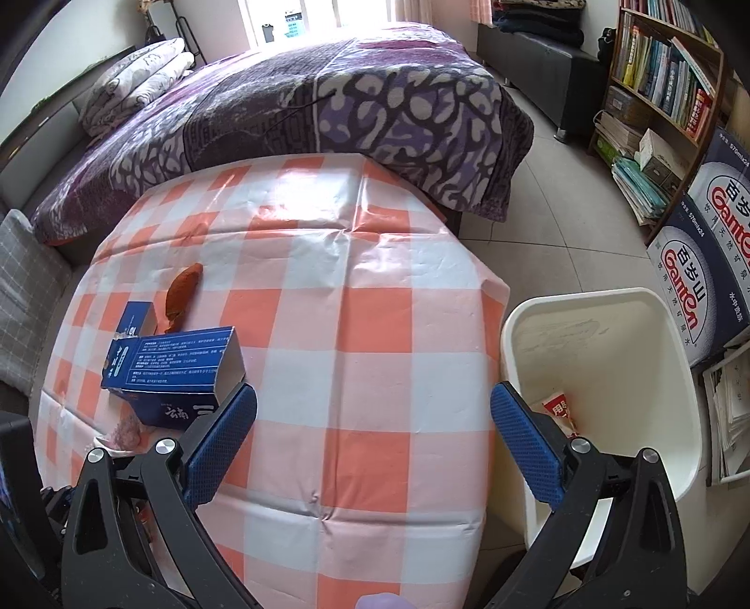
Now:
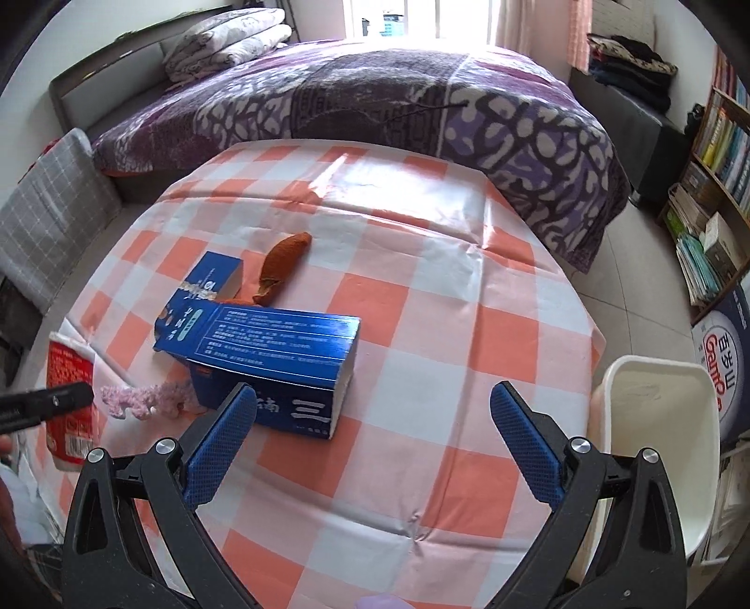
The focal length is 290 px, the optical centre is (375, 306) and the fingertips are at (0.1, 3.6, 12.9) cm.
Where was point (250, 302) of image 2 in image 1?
[160, 334]
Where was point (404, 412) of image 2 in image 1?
[286, 402]
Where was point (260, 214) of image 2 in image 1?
[163, 256]
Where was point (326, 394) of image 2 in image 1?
[211, 397]
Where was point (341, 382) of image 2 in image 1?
[220, 385]
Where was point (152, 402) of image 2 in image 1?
[119, 439]
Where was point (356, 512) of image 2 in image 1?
[267, 499]
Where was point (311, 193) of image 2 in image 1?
[200, 224]
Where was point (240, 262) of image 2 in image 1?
[150, 304]
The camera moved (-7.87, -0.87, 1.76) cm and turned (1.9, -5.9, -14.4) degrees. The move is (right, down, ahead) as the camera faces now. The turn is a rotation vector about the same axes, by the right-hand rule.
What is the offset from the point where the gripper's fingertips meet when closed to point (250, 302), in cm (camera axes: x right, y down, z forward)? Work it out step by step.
Match in image 1: (160, 334)
Lens distortion: too large to triangulate
Estimated depth ~ 22.3 cm
Right of the camera ~ -10.3 cm
Down from the camera ~ -0.3 cm
Offset = (right, down, depth) - fingertips = (-10.3, -0.3, 22.3) - (0.1, 3.6, 12.9) = (-10.4, -3.9, 9.4) cm
Is that point where the fingertips would close? no
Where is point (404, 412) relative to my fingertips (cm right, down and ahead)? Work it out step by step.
Match in image 1: (286, 402)
Lens distortion: too large to triangulate
Estimated depth ~ 17.9 cm
Right of the camera ~ 1.9 cm
Down from the camera ~ 6.9 cm
Offset = (right, down, depth) - fingertips = (1.9, 6.9, 17.9) - (0.1, 3.6, 12.9) = (1.8, 3.3, 5.0) cm
Is that point where the fingertips would close? no
